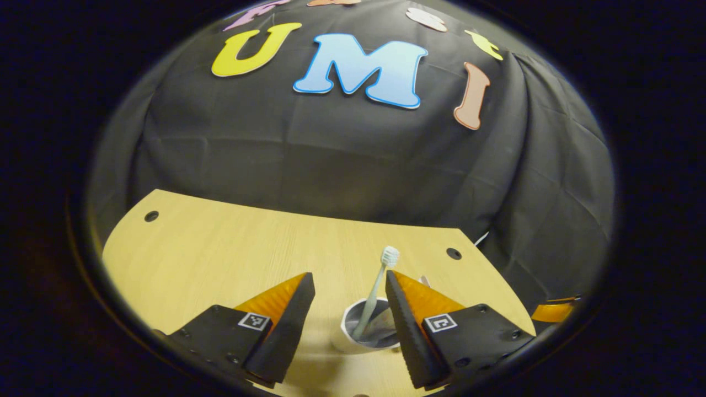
The spot at column 378, row 98 has a depth from the camera of 46.8 cm.
Depth-wise, of the spot at column 330, row 133 and the spot at column 448, row 273, the nearer is the spot at column 448, row 273.
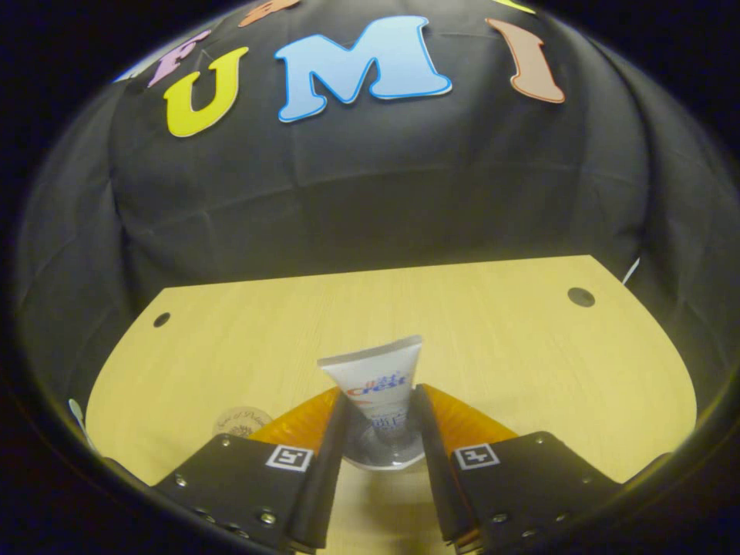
The spot at column 448, row 283 has a depth from the camera of 43.2 cm.
Depth-wise, of the cup at pixel column 385, row 460 and the coaster at pixel column 242, row 422, the nearer is the cup.
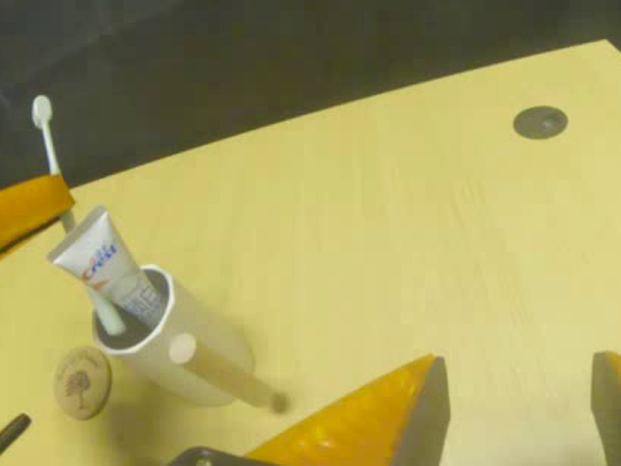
The spot at column 327, row 356 has a depth from the camera of 35.9 cm.
Depth-wise, of the desktop at pixel column 522, row 264 and the spot at column 151, row 147, the nearer is the desktop at pixel column 522, row 264.
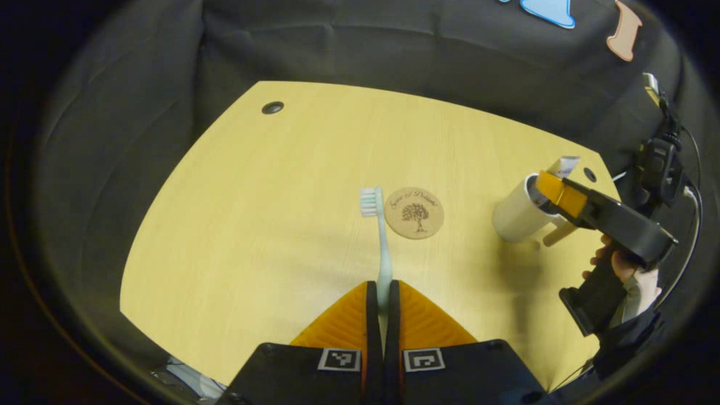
The spot at column 248, row 275 has a depth from the camera of 37.1 cm.
Depth-wise, of the spot at column 458, row 65 and the spot at column 567, row 267, the nearer is the spot at column 567, row 267.
